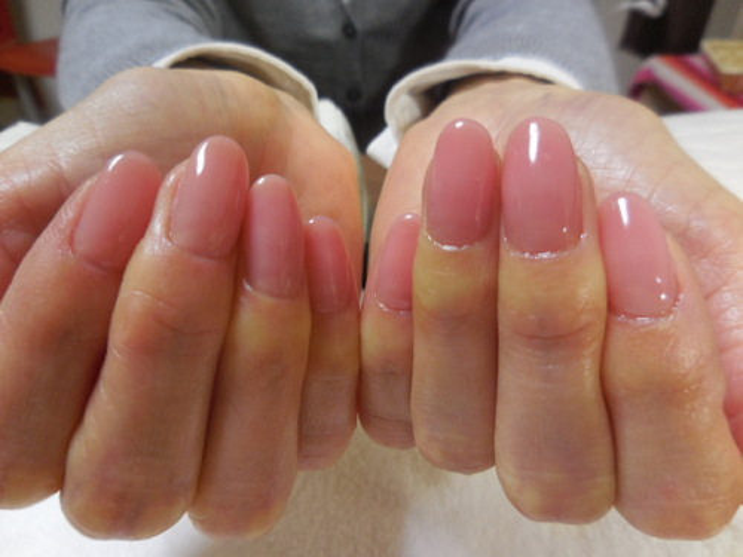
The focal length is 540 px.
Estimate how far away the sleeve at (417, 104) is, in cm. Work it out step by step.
Edges: (366, 152), (567, 71)
Physical size: about 8.6 cm
Size in the image = sqrt((567 - 366)^2 + (152 - 71)^2) = 217 px
Distance = focal length * physical size / size in the image = 540 * 8.6 / 217 = 21.4 cm
